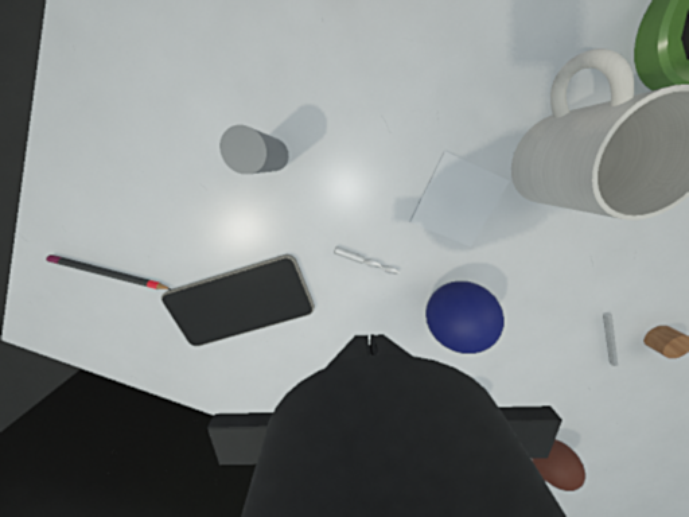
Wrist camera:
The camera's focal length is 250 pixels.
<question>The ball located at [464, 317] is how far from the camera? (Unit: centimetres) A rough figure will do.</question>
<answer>~22 centimetres</answer>
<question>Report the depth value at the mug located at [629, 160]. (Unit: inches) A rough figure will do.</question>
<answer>~8 inches</answer>
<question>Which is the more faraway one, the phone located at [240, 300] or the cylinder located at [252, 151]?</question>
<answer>the phone</answer>
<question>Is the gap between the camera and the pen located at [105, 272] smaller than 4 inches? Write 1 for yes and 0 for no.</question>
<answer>0</answer>
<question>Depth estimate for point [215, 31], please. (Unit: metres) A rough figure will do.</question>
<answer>~0.20 metres</answer>
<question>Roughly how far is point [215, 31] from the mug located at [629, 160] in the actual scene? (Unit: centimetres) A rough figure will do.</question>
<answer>~35 centimetres</answer>
